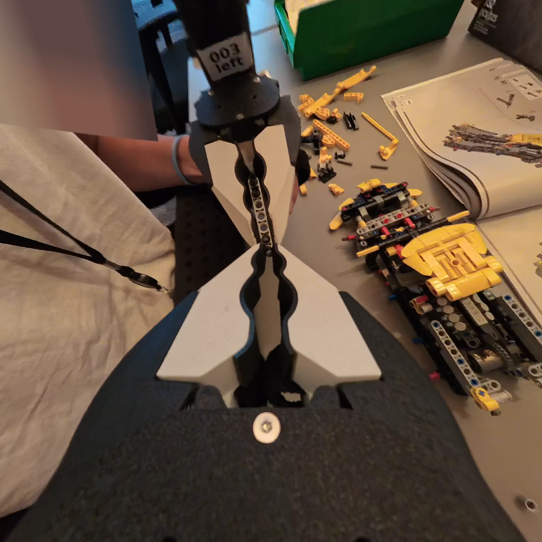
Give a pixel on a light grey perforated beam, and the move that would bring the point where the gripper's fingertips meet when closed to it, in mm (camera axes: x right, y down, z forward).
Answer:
(260, 215), offset (-6, -23, 6)

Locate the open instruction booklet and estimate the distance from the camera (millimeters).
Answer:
[483, 146], 290 millimeters

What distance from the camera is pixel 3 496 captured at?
164 millimetres

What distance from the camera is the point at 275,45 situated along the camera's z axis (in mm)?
508

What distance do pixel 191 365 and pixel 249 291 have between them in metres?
0.040

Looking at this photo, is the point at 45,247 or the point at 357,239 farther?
the point at 357,239

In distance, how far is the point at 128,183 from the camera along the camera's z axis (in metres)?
0.371

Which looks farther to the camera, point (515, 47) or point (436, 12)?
point (436, 12)

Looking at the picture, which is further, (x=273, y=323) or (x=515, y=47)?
(x=515, y=47)

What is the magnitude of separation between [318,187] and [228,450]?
34.2 centimetres

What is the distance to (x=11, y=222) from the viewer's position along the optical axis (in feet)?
0.621

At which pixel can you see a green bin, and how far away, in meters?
[366,38], 0.390 meters

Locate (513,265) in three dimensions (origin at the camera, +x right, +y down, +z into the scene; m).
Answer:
(0.259, -0.006, 0.243)

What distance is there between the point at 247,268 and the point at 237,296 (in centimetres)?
2.1

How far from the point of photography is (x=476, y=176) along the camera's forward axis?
0.832ft

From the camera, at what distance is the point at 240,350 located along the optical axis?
71 mm

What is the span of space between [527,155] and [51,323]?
1.674ft

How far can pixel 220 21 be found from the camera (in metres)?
0.153

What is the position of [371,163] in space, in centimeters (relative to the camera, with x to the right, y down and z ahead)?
(14.8, -15.8, 33.5)

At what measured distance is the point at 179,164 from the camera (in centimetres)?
32.1
